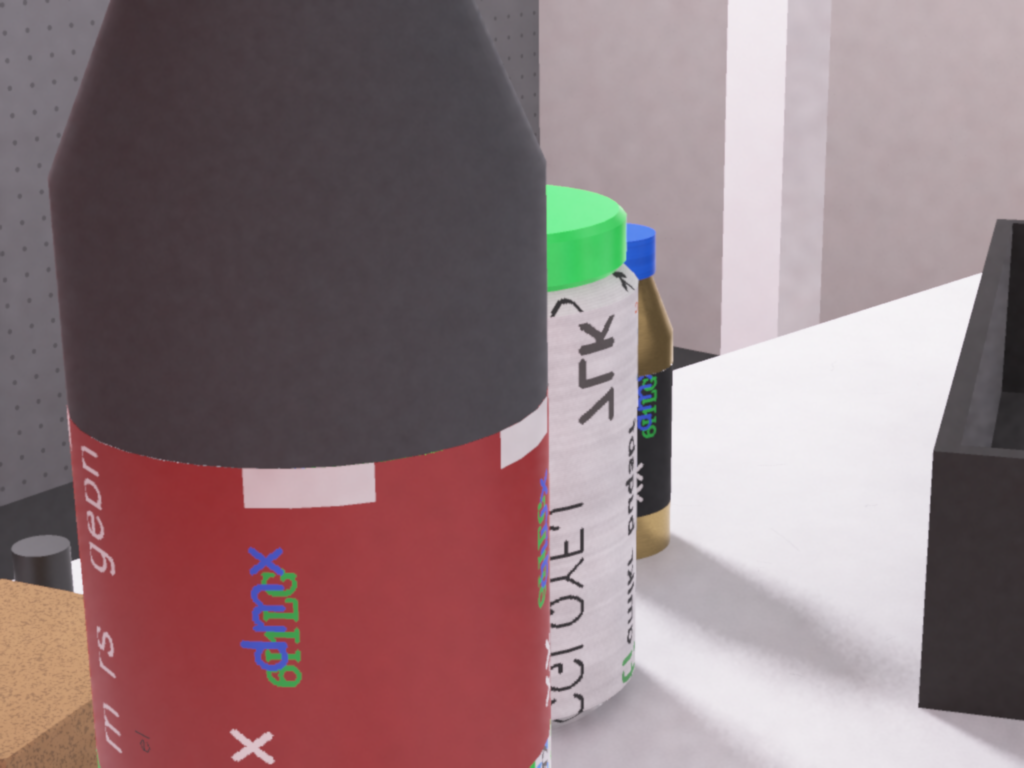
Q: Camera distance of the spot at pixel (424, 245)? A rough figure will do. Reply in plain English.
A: That's 26 centimeters.
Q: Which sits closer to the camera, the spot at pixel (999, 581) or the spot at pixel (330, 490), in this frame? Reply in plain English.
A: The spot at pixel (330, 490), I think.
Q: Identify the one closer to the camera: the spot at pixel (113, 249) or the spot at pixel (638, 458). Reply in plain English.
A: Going with the spot at pixel (113, 249).
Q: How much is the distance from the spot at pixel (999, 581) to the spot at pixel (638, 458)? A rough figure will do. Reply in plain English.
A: Around 14 centimeters.
